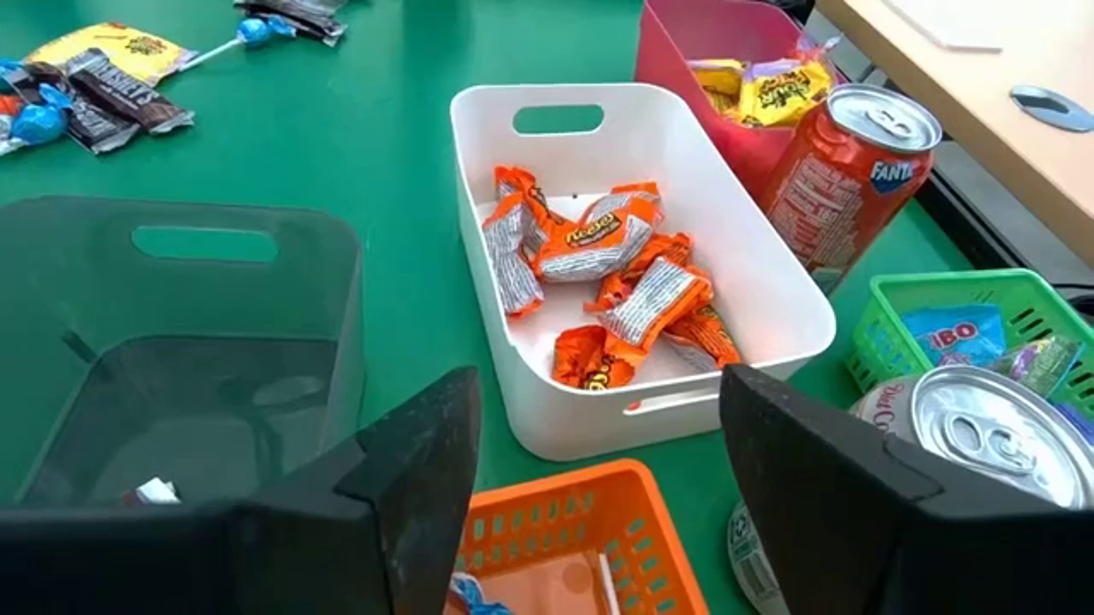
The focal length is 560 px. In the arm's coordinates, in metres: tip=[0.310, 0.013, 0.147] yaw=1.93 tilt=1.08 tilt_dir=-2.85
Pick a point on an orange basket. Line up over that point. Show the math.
Orange basket: pixel (549, 521)
Where the gripper would land: (526, 594)
Error right in the picture: about 0.005 m
Error up in the picture: about 0.018 m
Picture right, in the arm's axes = (cos(yaw), sin(yaw)) = (cos(1.93), sin(1.93)) = (-0.352, 0.936)
Picture up, in the arm's axes = (-sin(yaw), cos(yaw)) = (-0.936, -0.352)
Move = error right * picture right + error up * picture up = 0.005 * (-0.352, 0.936) + 0.018 * (-0.936, -0.352) = (-0.019, -0.002) m
Target = tip + move = (0.310, 0.013) + (-0.019, -0.002) = (0.291, 0.011) m
Length of the move = sqrt((-0.019)^2 + (-0.002)^2) = 0.019 m
Lined up to begin with (within 0.02 m)? 0.019 < 0.02, so yes
